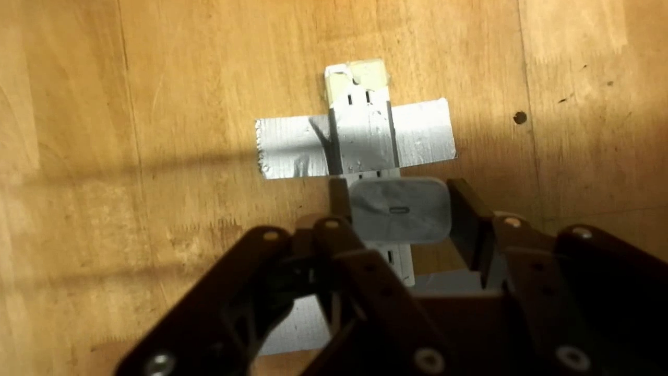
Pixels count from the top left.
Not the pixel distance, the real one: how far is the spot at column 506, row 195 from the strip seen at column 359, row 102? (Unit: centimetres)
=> roughly 13.4 cm
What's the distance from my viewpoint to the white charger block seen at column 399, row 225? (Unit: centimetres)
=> Roughly 16.4 cm from the viewpoint.
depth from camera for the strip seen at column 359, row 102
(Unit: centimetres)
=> Roughly 27.0 cm.
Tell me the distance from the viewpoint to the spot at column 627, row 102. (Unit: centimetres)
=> The depth is 29.1 cm.
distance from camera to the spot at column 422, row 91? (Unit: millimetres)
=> Estimated at 295 mm.
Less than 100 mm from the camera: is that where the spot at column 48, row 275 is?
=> no
